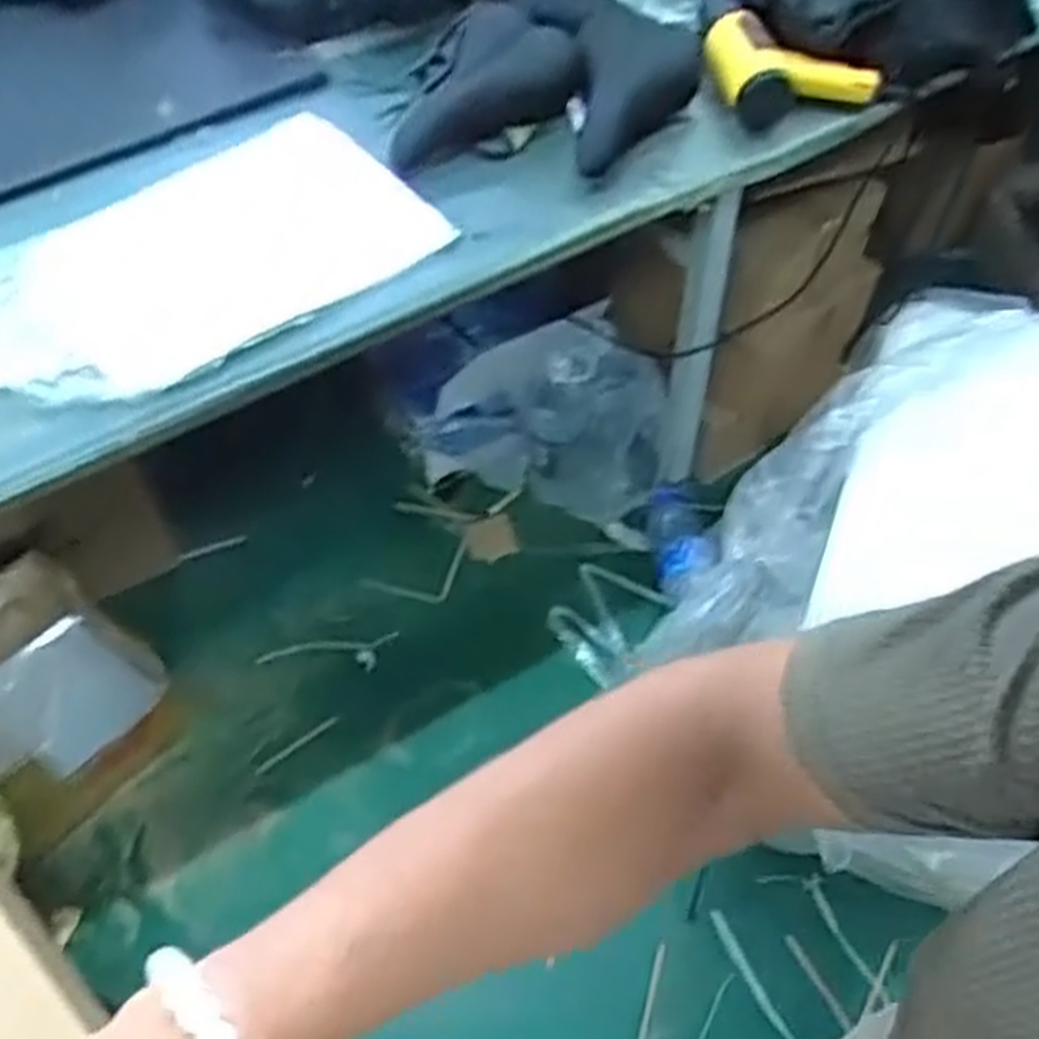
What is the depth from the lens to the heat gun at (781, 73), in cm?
140.5
